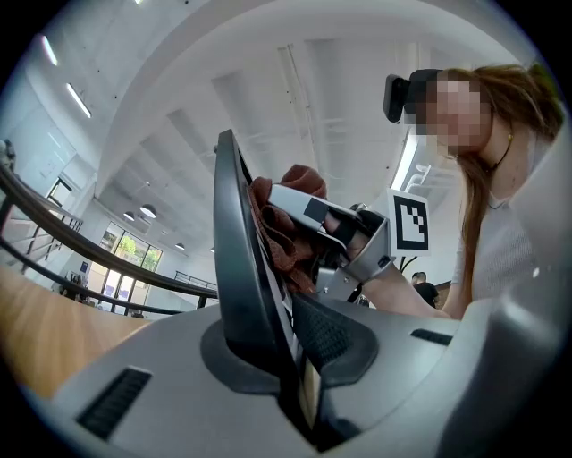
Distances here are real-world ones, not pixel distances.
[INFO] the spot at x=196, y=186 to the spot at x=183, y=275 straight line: 563.6 centimetres.
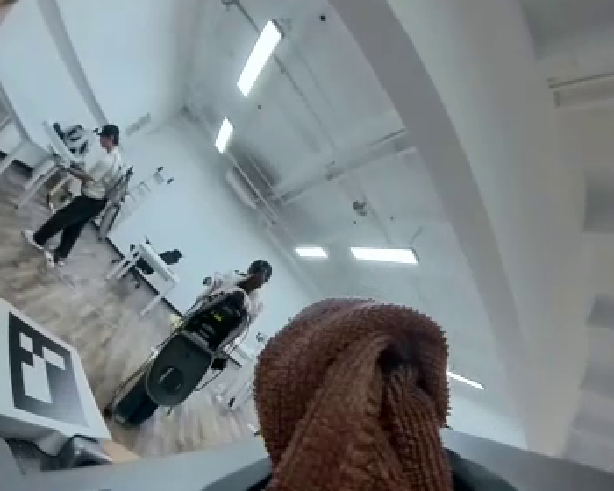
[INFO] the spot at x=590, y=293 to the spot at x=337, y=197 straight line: 424.9 centimetres.
